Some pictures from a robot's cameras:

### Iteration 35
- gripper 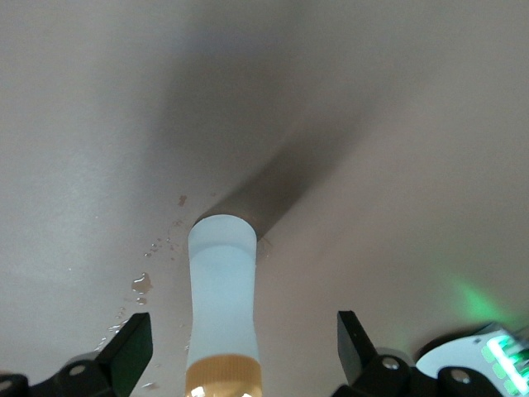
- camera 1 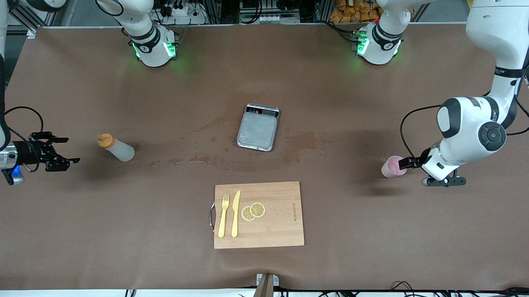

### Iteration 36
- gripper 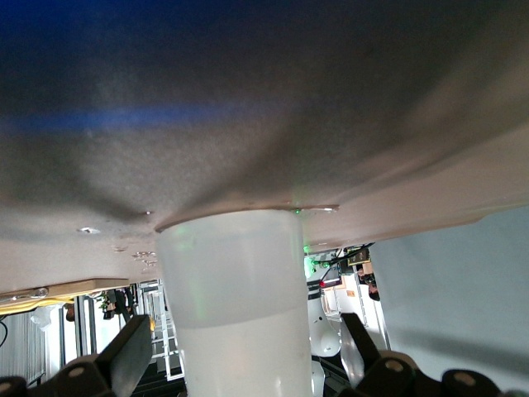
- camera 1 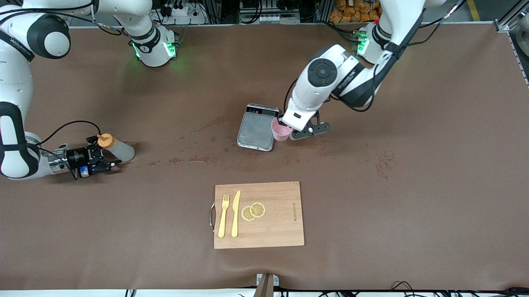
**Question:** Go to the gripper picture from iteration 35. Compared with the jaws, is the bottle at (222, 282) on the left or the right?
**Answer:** Left

